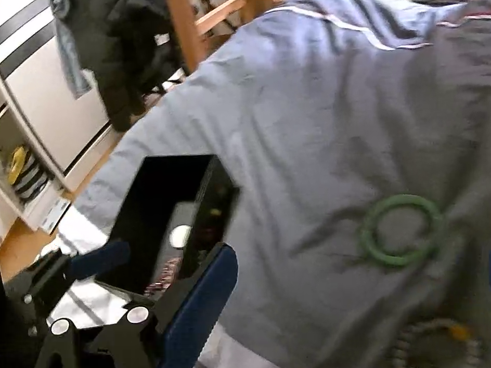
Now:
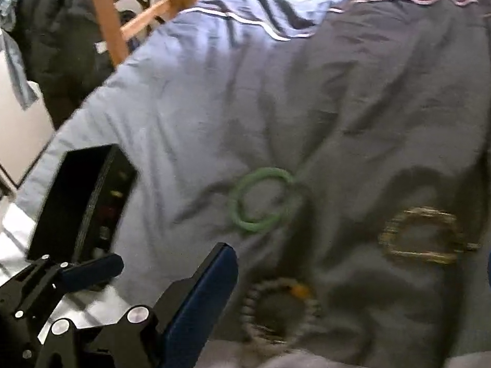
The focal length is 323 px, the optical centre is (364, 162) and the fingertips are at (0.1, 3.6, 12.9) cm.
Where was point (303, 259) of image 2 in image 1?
[464, 299]
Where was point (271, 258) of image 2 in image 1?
[433, 298]
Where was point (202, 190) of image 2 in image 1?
[327, 215]
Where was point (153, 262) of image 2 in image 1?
[271, 295]
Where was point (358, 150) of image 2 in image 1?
out of view
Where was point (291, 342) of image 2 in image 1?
out of view
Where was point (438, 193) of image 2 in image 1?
out of view
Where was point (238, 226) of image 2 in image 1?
[376, 259]
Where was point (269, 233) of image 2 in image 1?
[421, 270]
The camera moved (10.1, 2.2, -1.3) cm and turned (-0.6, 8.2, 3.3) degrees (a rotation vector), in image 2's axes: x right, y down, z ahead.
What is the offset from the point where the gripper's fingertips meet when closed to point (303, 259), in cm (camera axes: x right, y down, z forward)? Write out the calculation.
In image 1: (464, 299)
Lens distortion: too large to triangulate
Depth ≈ 25.4 cm
Right of the camera ≈ -5.0 cm
Down from the camera ≈ 8.0 cm
From the fingertips = (right, down, depth) - fingertips = (-5.0, 8.0, 25.4) - (0.1, 3.6, 12.9) = (-5.1, 4.4, 12.5) cm
If I closed now, would that point be between the fingertips? no
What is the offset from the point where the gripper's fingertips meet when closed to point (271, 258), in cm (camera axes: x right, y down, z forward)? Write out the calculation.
In image 1: (433, 298)
Lens distortion: too large to triangulate
Depth ≈ 24.8 cm
Right of the camera ≈ -7.6 cm
Down from the camera ≈ 7.9 cm
From the fingertips = (right, down, depth) - fingertips = (-7.6, 7.9, 24.8) - (0.1, 3.6, 12.9) = (-7.7, 4.3, 11.9) cm
If I closed now, would that point be between the fingertips? no
